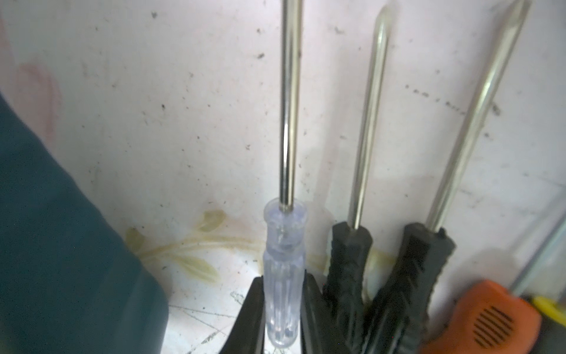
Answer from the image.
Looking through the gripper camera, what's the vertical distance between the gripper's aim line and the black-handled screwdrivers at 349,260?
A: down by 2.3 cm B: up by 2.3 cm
B: up by 2.3 cm
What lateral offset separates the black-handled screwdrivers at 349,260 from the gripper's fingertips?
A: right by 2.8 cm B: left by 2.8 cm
A: right by 2.8 cm
